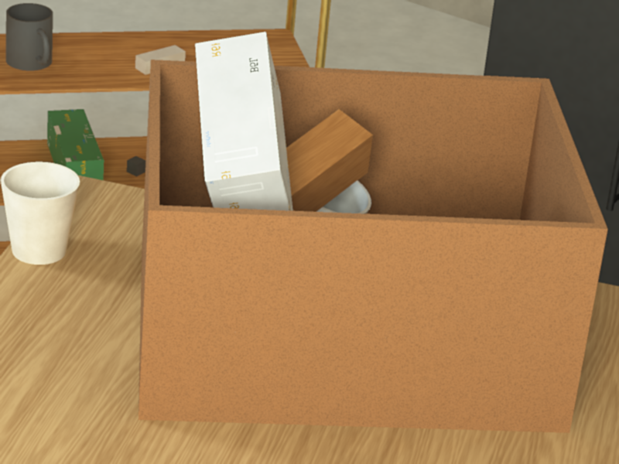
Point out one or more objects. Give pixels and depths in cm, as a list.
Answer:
- block [327,161]: 182.3 cm
- cup [39,209]: 193.2 cm

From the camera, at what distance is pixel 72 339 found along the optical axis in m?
1.863

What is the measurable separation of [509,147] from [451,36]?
268.9cm

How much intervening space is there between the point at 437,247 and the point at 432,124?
294 millimetres

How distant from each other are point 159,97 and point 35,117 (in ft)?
7.526

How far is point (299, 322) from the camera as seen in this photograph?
1.716m

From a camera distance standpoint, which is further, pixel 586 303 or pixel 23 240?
pixel 23 240

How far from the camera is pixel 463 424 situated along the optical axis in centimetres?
178.5

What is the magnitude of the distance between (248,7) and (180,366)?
3022mm

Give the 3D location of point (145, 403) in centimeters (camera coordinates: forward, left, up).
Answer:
(175.0, 14.8, -15.5)

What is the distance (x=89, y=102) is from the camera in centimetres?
416.9

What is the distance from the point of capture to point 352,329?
1.724 meters

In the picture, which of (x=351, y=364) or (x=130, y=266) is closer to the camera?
(x=351, y=364)

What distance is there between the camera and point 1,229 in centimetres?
367.8

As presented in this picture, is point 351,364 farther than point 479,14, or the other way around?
point 479,14

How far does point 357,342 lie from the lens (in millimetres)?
1731

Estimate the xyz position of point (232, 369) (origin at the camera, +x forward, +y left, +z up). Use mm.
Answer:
(1737, 69, -123)

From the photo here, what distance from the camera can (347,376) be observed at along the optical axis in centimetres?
174.9
